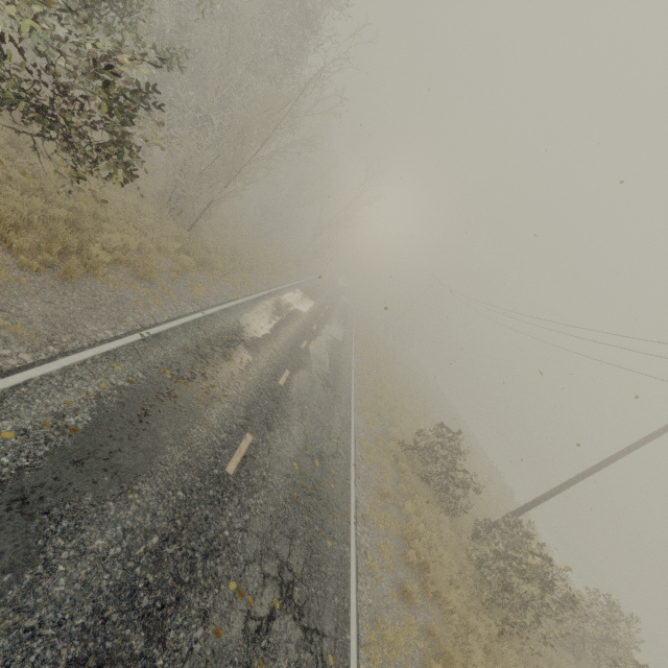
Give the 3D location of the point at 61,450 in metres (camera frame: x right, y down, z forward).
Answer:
(-3.92, 1.67, 4.80)

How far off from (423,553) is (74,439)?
9.57m

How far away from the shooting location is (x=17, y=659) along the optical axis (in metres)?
3.10

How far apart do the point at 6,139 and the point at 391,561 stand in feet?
56.6

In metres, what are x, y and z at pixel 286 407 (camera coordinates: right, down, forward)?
(-1.52, 2.35, 10.68)

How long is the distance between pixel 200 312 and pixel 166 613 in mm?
8924

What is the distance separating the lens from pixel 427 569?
9.93 metres

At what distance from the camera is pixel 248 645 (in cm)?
465

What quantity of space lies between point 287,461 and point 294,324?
11.2m

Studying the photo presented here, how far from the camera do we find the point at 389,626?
7121 millimetres

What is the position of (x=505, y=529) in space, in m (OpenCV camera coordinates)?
(7.08, 8.07, 13.77)

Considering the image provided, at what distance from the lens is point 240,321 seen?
13.5 meters

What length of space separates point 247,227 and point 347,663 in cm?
3419

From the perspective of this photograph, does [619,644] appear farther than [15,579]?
Yes

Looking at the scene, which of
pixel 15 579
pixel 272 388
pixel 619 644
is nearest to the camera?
pixel 15 579

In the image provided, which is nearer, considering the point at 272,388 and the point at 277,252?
the point at 272,388

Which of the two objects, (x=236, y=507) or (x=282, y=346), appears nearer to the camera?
(x=236, y=507)

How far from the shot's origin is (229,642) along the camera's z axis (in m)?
4.49

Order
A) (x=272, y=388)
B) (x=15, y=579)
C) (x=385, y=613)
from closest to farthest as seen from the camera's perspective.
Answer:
(x=15, y=579) < (x=385, y=613) < (x=272, y=388)

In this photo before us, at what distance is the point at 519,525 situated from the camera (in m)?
12.7

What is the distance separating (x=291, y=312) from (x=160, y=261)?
885 cm

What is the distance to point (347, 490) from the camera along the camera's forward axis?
387 inches

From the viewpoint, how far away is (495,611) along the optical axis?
10422 mm
